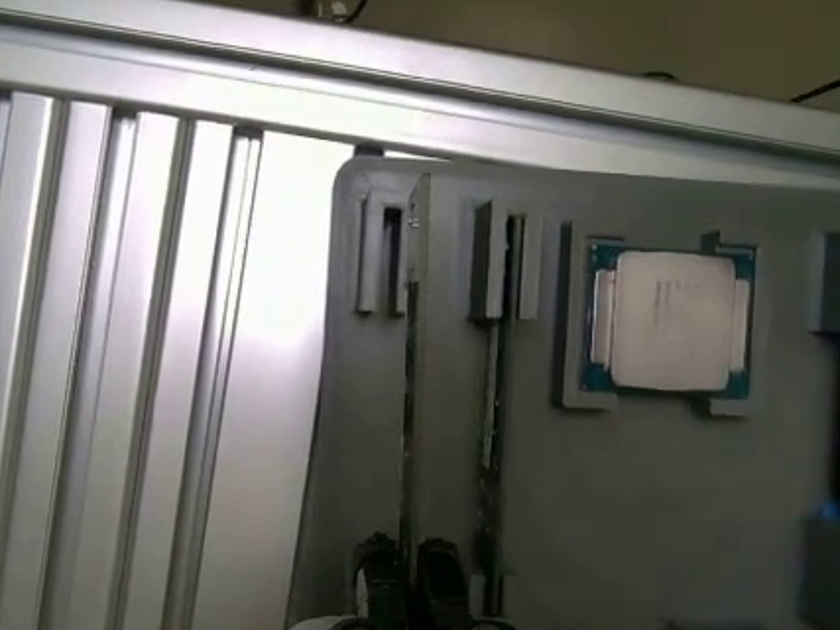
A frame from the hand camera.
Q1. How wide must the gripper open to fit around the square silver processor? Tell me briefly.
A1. It measures about 4.9 cm.

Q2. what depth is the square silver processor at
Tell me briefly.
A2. Around 23.6 cm.

